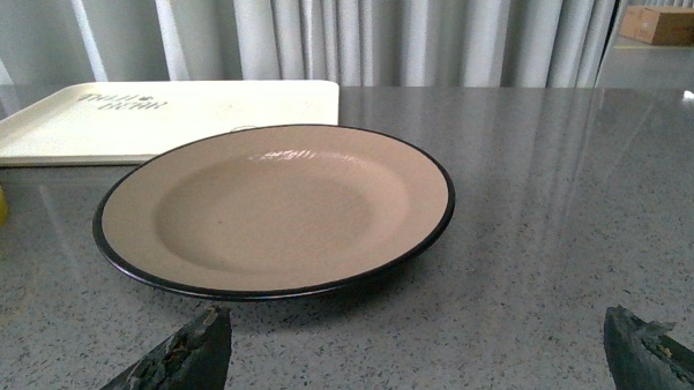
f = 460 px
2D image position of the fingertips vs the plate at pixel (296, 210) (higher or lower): Lower.
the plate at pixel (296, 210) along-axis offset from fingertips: 221mm.
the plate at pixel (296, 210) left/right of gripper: Left.
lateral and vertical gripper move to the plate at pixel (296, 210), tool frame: Left by 63mm, down by 96mm.
